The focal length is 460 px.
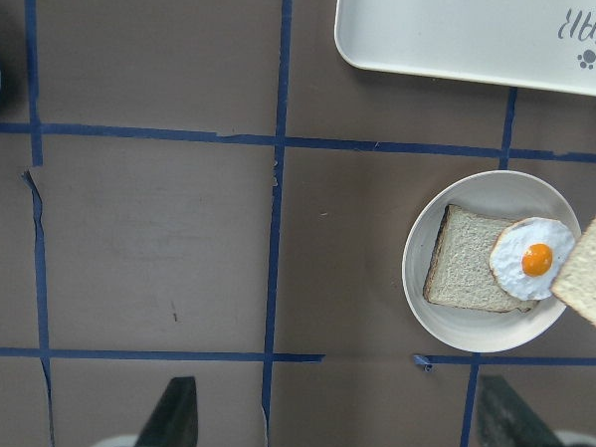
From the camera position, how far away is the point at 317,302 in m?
0.509

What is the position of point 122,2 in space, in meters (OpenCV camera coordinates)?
(-0.167, -0.211, 0.439)

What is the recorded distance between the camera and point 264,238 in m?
0.492

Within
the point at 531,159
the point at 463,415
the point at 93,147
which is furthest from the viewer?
the point at 463,415

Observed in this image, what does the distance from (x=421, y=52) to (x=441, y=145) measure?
0.319 ft

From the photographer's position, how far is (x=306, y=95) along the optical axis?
1.535 ft

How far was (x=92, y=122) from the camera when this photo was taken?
457 millimetres

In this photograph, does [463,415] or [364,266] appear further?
[463,415]

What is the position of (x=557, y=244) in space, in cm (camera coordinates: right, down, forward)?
(27.4, 2.2, 48.7)

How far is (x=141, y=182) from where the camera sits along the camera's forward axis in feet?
1.545

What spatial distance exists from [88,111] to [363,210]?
0.972ft

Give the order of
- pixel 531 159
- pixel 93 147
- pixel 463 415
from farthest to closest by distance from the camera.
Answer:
1. pixel 463 415
2. pixel 531 159
3. pixel 93 147

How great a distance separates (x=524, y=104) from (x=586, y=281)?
0.207 metres

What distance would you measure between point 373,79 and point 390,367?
0.320 meters

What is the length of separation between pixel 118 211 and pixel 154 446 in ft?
1.310

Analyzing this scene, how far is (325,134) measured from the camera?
477 mm

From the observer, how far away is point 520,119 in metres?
0.489

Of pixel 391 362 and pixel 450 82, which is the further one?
pixel 391 362

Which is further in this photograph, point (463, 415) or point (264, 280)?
point (463, 415)

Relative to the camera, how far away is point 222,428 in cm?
52.9

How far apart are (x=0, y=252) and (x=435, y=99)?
47.5 centimetres

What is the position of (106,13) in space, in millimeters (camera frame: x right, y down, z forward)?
(-183, -201, 440)

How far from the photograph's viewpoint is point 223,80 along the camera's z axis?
0.459 metres
